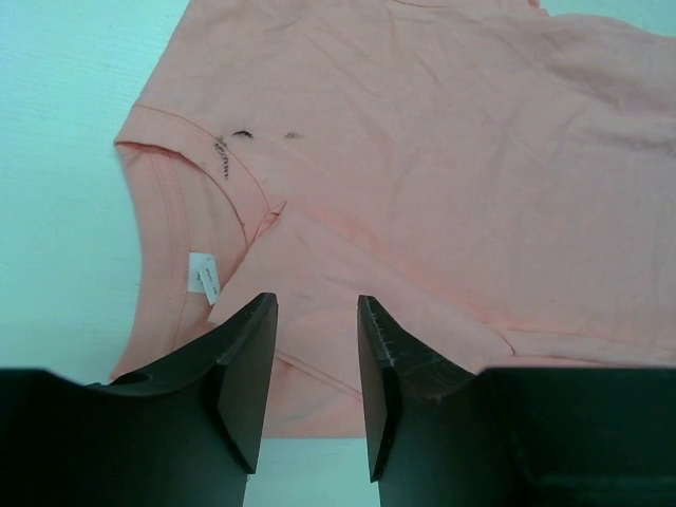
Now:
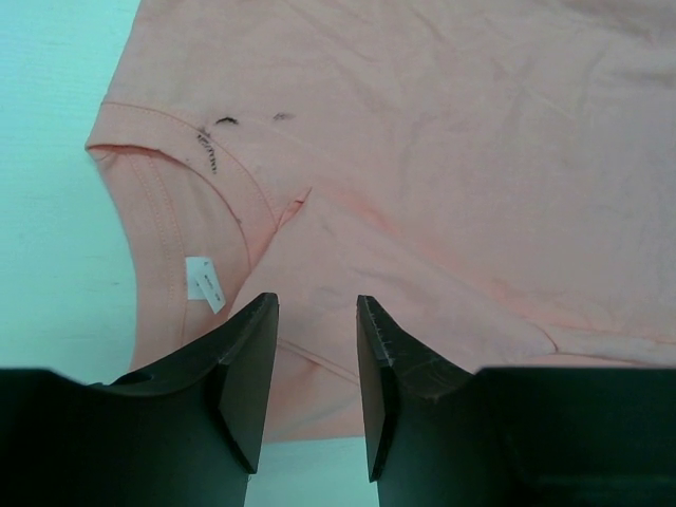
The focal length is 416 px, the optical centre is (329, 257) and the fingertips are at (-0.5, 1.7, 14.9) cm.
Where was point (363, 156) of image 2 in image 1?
[361, 179]
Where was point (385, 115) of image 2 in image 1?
[383, 146]
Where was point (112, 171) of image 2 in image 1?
[134, 167]
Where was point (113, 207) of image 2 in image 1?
[130, 200]
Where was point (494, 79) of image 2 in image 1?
[482, 125]
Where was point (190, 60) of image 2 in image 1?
[216, 77]
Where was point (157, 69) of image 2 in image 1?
[186, 81]
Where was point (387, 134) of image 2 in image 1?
[383, 162]
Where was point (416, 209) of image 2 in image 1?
[403, 231]
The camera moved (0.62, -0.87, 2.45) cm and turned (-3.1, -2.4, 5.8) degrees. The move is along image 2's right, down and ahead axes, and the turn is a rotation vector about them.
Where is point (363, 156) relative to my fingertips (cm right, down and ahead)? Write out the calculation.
Match in image 1: (361, 179)
Lens distortion: small
Without the rotation = (361, 179) rotated by (3.1, 2.4, -5.8) degrees = (370, 151)
Shift in x = 370 − 363 = 7 px, too small to triangulate
Depth by eye ≈ 25.7 cm
Right of the camera = (x − centre x) × depth ÷ focal length = (363 − 329) × 25.7 ÷ 416 = 2.1 cm
Down from the camera = (y − centre y) × depth ÷ focal length = (156 − 257) × 25.7 ÷ 416 = -6.2 cm
From the fingertips = (right, down, depth) − fingertips = (2.1, -6.2, 25.7) − (-0.5, 1.7, 14.9) = (2.6, -7.9, 10.8) cm
If I closed now, would that point be between the fingertips? no
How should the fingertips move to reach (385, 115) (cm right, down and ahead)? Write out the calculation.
Match in image 1: (383, 146)
Lens distortion: small
Without the rotation = (383, 146) rotated by (3.1, 2.4, -5.8) degrees = (389, 115)
Shift in x = 389 − 385 = 4 px, too small to triangulate
Depth by eye ≈ 25.7 cm
Right of the camera = (x − centre x) × depth ÷ focal length = (385 − 329) × 25.7 ÷ 416 = 3.5 cm
Down from the camera = (y − centre y) × depth ÷ focal length = (115 − 257) × 25.7 ÷ 416 = -8.8 cm
From the fingertips = (right, down, depth) − fingertips = (3.5, -8.8, 25.7) − (-0.5, 1.7, 14.9) = (4.0, -10.5, 10.8) cm
If I closed now, would that point be between the fingertips? no
